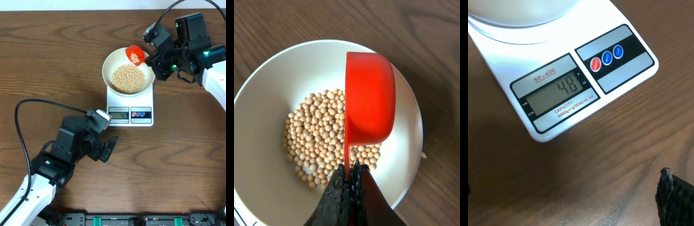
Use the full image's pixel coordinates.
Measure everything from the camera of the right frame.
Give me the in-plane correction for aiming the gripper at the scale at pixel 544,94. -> left 17 mm; up 5 mm
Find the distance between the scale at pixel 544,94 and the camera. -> about 187 mm
